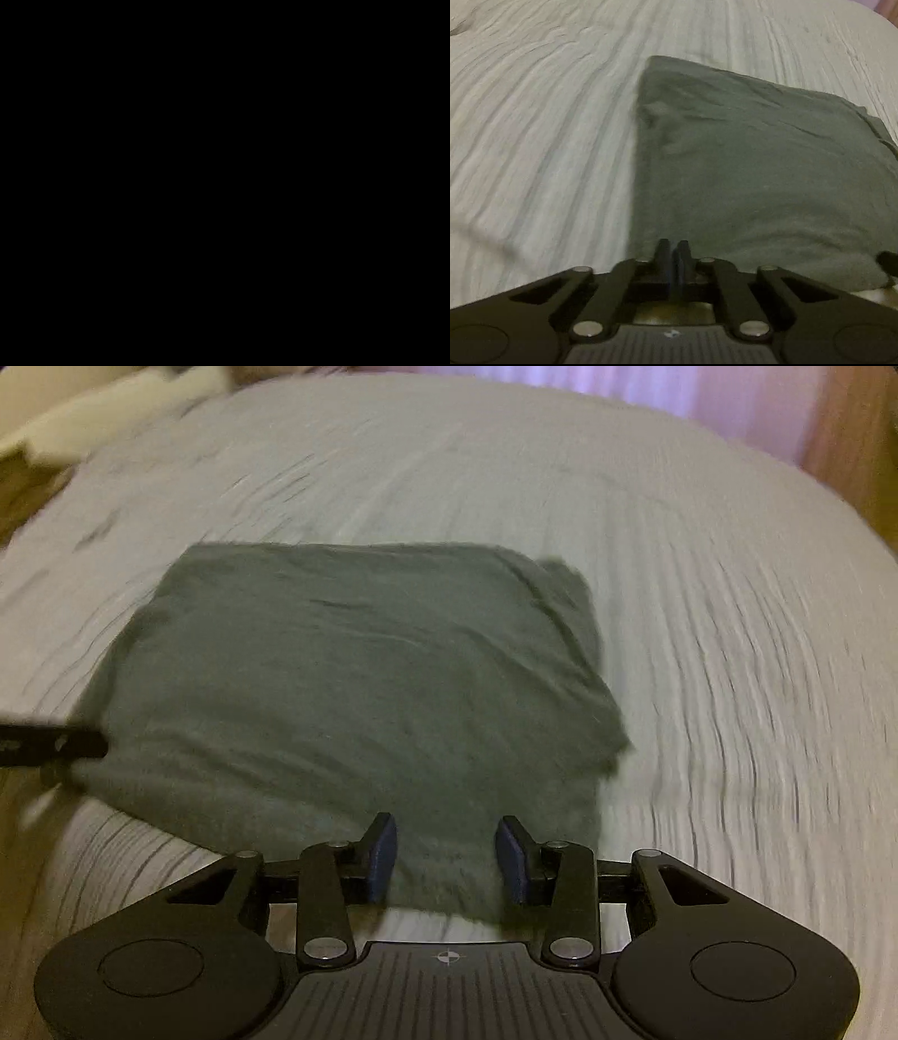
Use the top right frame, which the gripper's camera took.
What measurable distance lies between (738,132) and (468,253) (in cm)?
21.4

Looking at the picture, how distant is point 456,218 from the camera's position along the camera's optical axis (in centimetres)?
14.5

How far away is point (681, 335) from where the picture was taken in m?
0.059

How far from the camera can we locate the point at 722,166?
0.651ft

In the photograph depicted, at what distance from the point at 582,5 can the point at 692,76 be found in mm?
228

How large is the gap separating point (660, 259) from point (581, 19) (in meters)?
0.325

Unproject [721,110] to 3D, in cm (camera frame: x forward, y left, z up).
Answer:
(23.4, -4.0, 6.1)

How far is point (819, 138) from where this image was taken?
0.244m

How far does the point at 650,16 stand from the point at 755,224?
0.316 m

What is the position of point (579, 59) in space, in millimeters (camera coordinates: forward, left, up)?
(256, 95, 123)

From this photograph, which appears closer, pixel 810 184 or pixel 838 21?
pixel 810 184

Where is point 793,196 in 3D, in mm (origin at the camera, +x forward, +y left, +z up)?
(192, -86, -10)

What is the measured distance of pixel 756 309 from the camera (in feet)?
0.225

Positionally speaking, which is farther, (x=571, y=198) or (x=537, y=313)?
(x=571, y=198)

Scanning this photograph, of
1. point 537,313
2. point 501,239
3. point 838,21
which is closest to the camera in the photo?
point 537,313

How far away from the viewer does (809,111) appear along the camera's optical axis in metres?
0.267

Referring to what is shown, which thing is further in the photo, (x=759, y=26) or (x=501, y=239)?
(x=759, y=26)

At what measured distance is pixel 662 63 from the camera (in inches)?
10.38

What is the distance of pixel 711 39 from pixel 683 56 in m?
0.071

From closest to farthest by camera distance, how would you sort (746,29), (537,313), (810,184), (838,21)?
(537,313), (810,184), (746,29), (838,21)

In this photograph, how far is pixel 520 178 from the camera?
172 mm

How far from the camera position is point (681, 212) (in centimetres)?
17.5

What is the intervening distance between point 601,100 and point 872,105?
40.0 centimetres
